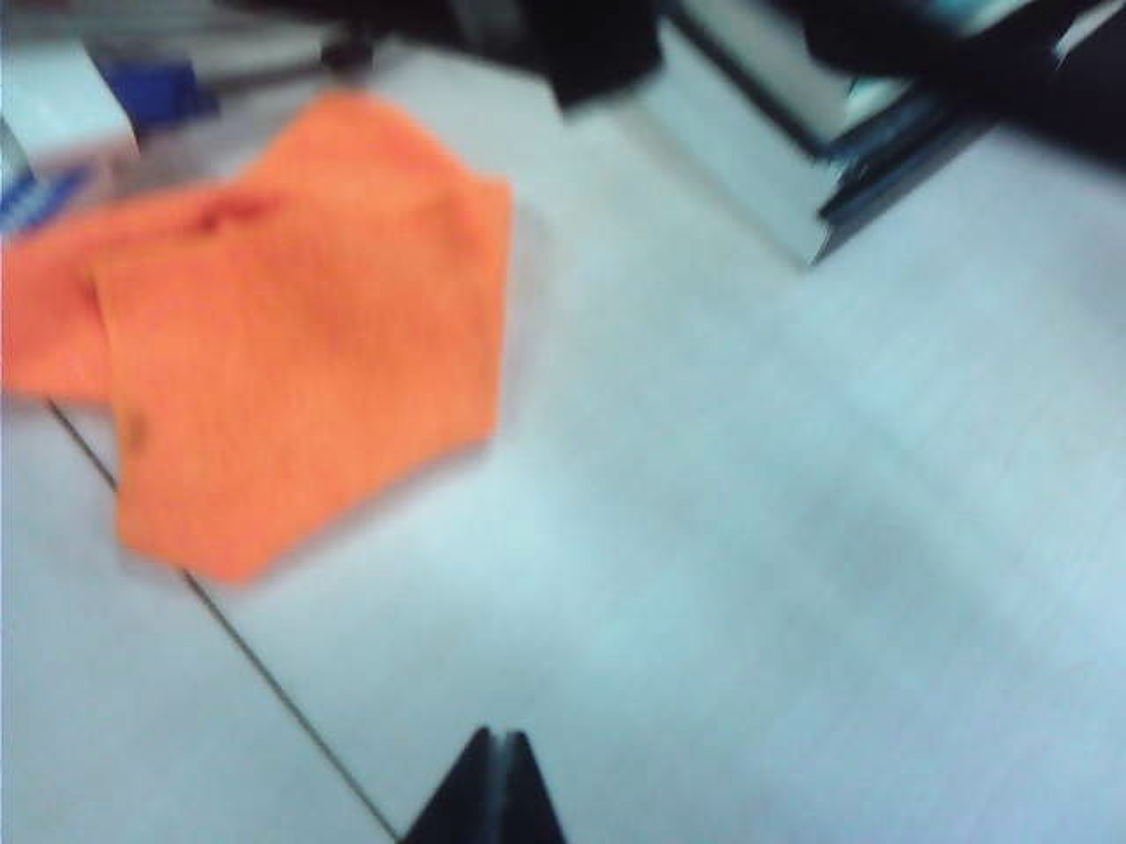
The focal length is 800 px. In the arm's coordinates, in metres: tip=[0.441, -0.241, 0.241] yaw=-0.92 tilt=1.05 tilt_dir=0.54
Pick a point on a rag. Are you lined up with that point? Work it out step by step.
Rag: at (301, 389)
Going straight down, the gripper lands at: (425, 843)
Offset right in the picture ≈ -0.064 m
Offset up in the picture ≈ 0.145 m
Picture right, in the arm's axes = (cos(yaw), sin(yaw)) = (cos(-0.92), sin(-0.92)) = (0.606, -0.796)
Picture up, in the arm's axes = (-sin(yaw), cos(yaw)) = (0.796, 0.606)
Move = offset right · picture right + offset up · picture up = -0.064 · (0.606, -0.796) + 0.145 · (0.796, 0.606) = (0.077, 0.139) m
New position = tip + move = (0.441, -0.241) + (0.077, 0.139) = (0.518, -0.102) m
Distance to move = √(0.077² + 0.139²) = 0.159 m
Lined up (within 0.02 m)? 0.159 ≥ 0.02, so no
